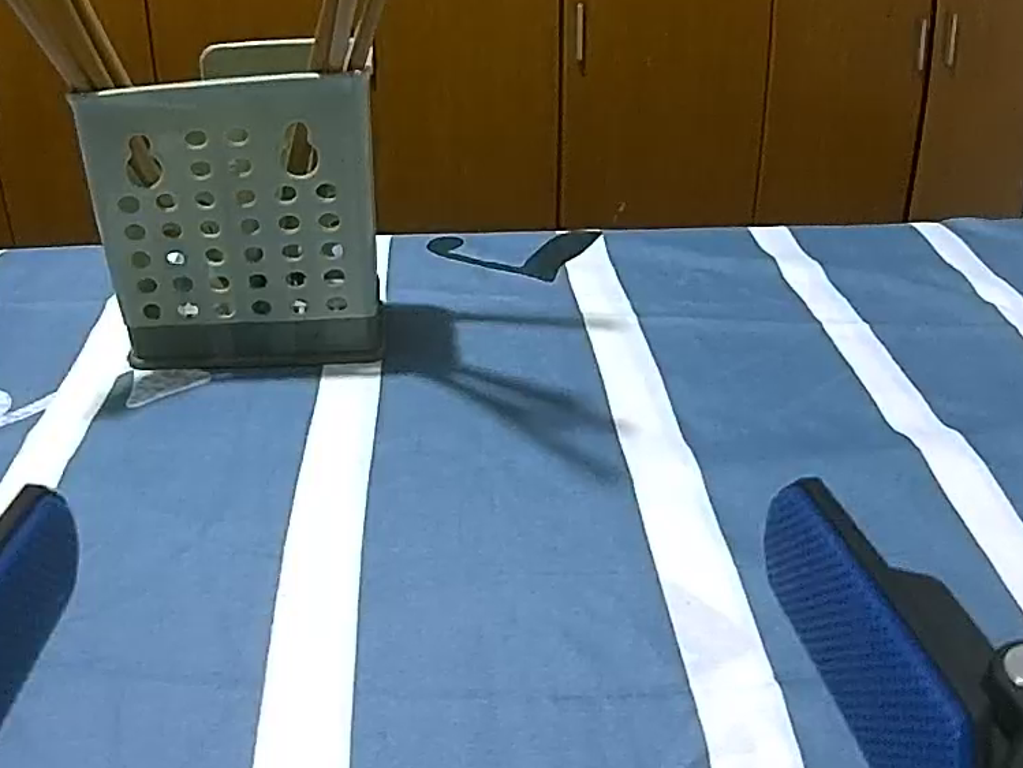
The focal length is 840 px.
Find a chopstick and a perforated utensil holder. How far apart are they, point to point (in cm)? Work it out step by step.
Chopstick: at (327, 21), depth ≈ 32.3 cm
Perforated utensil holder: at (235, 181), depth ≈ 36.2 cm
Difference across the image ≈ 7.5 cm
Depth difference = 36.2 − 32.3 = 3.9 cm
Total distance = √(difference across the image² + depth difference²) = √(7.5² + 3.9²) = 8.5 cm
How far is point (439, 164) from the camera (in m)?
1.607
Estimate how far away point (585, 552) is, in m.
0.287
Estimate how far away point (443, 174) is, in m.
1.617
